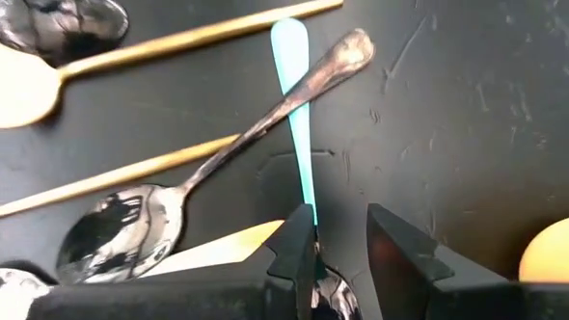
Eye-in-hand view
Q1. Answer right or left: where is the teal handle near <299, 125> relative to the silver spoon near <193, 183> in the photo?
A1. Right

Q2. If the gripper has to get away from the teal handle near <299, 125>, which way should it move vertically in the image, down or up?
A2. Down

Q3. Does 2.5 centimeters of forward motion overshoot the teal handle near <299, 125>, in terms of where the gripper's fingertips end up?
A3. Nope

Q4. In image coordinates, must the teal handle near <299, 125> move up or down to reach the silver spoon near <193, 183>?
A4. Down

